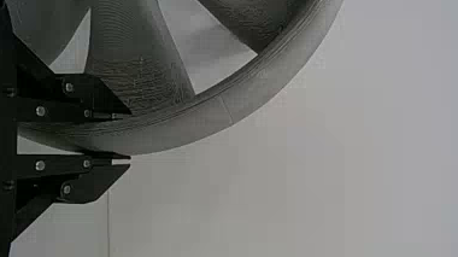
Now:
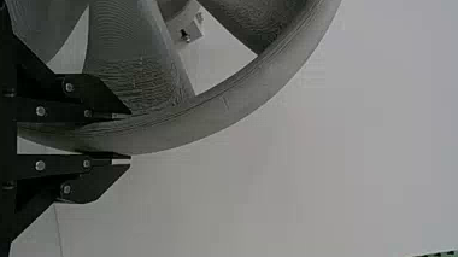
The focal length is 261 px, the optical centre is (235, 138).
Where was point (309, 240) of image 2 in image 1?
[341, 242]
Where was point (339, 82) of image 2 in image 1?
[391, 104]
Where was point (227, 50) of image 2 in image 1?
hidden
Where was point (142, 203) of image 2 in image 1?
[192, 185]
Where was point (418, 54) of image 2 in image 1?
out of view
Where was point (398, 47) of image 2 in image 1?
[450, 81]
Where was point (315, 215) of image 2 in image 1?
[351, 220]
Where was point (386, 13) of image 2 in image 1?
[444, 49]
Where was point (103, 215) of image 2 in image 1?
[152, 190]
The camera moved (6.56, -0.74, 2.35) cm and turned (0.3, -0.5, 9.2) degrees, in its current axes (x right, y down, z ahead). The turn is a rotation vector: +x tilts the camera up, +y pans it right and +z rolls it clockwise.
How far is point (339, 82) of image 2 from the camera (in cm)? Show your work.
Same point in image 1: (391, 104)
Lens distortion: small
Corrected for the turn = (391, 104) rotated by (-0.3, 0.5, -9.2) degrees = (387, 80)
Disparity in x = 387 - 339 = 48 px
Pixels from centre = 387 - 235 = 152 px
Depth = (focal length · move right - pixels from centre · move ahead) / disparity = (261 · 6.56 - 152 · 2.35) / 48 = (1712.16 - 357.2) / 48 = 1354.96 / 48 = 28.2 cm
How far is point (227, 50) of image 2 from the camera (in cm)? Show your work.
Same point in image 1: hidden, so can't triangulate
Depth by eye ≈ 29.3 cm
